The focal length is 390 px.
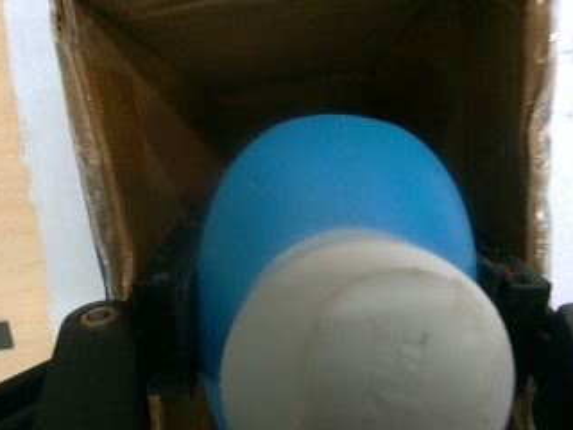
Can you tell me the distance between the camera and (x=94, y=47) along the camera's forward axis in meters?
0.086

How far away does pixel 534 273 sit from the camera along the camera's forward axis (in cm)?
7.0

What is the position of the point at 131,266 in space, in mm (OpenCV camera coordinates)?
(-30, 10, 75)

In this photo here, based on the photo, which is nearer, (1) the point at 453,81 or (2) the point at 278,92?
(1) the point at 453,81

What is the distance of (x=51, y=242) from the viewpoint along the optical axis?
26.1 centimetres

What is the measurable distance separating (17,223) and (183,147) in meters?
0.203

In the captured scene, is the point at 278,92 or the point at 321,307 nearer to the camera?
the point at 321,307

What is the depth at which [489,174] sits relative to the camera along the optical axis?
0.084m

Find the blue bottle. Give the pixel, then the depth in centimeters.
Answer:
(333, 206), 7.0 centimeters

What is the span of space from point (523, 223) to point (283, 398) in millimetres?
51

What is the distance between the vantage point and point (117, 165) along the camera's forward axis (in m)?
0.090

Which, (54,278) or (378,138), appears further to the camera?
(54,278)

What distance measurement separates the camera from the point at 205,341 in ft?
0.259

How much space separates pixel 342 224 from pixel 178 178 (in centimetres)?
7.1

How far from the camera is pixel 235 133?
0.237 meters

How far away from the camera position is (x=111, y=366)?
59mm

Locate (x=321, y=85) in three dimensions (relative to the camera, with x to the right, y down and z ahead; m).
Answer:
(0.021, -0.077, 0.231)

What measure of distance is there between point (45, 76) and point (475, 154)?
0.262 m
